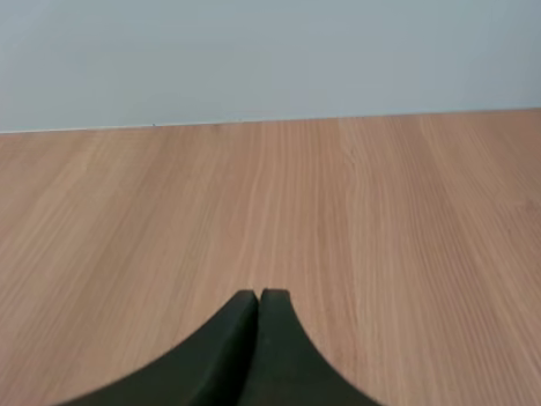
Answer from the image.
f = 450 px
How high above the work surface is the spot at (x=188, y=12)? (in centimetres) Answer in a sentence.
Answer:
Its height is 11.8 cm.
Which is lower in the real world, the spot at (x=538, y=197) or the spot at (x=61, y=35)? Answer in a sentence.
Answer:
It's the spot at (x=538, y=197).
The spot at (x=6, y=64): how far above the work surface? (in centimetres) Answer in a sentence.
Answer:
Its height is 7.8 cm.
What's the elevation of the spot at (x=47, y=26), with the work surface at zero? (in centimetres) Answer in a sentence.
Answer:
It's 11.2 cm up.
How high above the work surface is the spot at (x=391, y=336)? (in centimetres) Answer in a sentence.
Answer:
It's 0.0 cm up.
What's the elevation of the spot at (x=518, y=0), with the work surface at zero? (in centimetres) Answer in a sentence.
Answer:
Its height is 11.2 cm.
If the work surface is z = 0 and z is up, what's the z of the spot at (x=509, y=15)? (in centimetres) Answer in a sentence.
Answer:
It's 9.9 cm up.
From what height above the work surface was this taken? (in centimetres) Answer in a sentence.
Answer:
It's 22.2 cm up.
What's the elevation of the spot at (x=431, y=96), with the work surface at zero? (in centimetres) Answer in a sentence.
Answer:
Its height is 1.9 cm.
